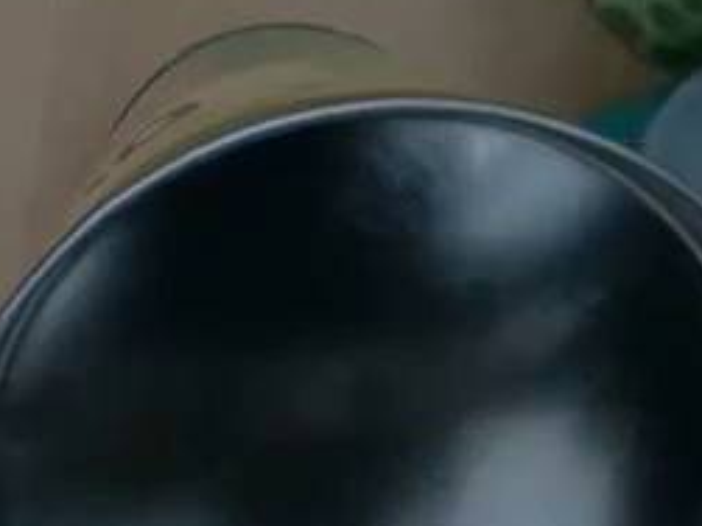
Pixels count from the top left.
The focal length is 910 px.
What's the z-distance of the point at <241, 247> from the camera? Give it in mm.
64 millimetres.

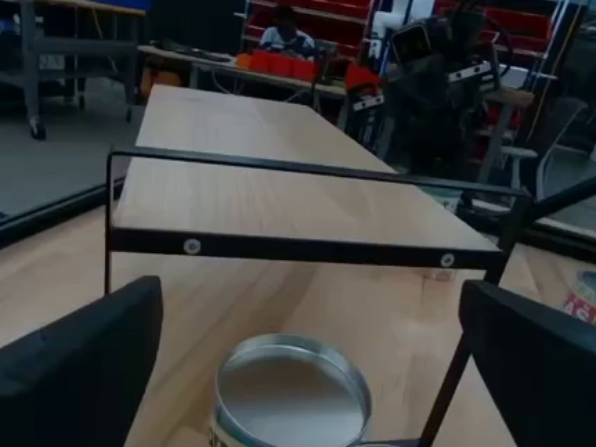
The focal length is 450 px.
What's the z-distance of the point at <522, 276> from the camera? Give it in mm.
592 millimetres.

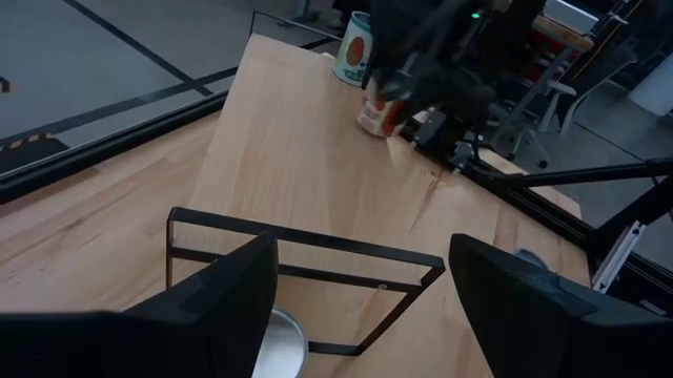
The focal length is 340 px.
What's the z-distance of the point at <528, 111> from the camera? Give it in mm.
2915 millimetres.

